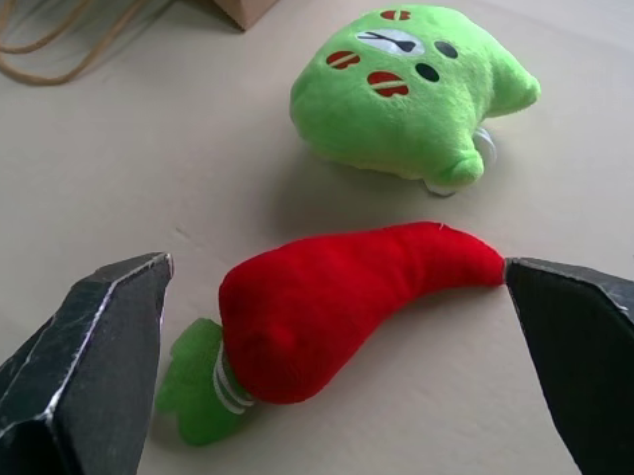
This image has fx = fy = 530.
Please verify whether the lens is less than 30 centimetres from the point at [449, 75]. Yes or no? Yes.
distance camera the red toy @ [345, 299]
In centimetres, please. 17.4 centimetres.
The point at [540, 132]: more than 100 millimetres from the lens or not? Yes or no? Yes.
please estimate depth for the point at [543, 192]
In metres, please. 0.220 metres.
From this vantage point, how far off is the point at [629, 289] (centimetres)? 7.8 centimetres.
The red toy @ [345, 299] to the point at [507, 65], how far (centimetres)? 12.7 centimetres.
